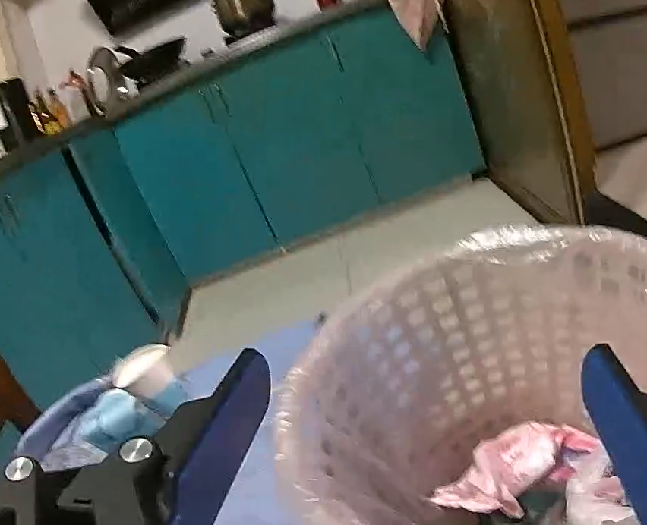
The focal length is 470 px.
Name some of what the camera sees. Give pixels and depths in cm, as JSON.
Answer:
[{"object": "lined wastebasket", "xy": [436, 330], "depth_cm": 37.1}]

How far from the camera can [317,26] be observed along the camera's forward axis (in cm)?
144.5

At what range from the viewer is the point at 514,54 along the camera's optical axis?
972 mm

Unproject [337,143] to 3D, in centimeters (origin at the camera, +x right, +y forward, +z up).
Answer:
(4.3, 163.0, 42.3)

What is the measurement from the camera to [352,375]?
1.083ft

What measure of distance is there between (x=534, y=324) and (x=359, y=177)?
1375 millimetres

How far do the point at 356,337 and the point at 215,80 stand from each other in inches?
56.35

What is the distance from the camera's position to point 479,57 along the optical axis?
1260 mm

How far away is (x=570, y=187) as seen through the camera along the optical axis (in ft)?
3.174

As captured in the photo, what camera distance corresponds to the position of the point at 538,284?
0.344 metres

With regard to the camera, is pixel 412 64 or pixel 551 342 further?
pixel 412 64

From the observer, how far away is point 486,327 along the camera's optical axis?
0.376m

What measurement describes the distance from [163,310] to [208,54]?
92.8 cm

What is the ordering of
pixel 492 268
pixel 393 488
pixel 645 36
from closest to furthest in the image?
pixel 393 488, pixel 492 268, pixel 645 36

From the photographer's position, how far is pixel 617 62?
130.4cm

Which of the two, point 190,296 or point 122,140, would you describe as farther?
point 190,296

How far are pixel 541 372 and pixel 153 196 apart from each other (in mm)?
1613

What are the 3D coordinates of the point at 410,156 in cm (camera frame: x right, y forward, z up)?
(31.1, 164.9, 38.6)
